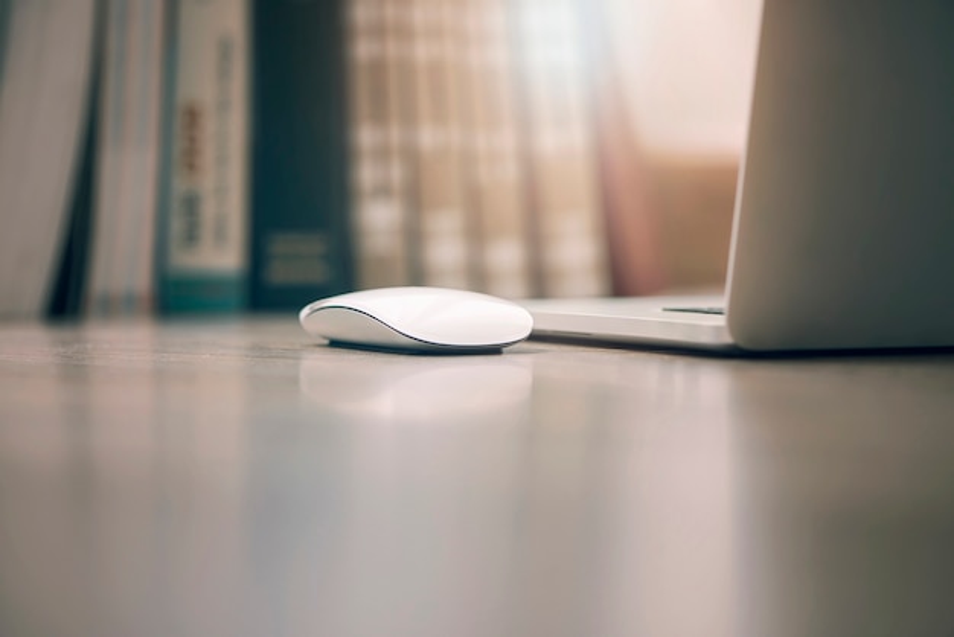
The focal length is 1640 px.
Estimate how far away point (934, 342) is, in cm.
68.1
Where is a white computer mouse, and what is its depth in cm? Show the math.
Position in the image: (418, 320)
Opposite edges: (299, 317), (531, 323)
Size in pixels = sqrt((531 - 299)^2 + (323 - 317)^2) = 232 px
True size: about 9.2 cm
Distance = focal length * true size / size in pixels = 1640 * 9.2 / 232 = 65.0 cm
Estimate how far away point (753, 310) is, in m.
0.619
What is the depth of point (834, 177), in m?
0.618
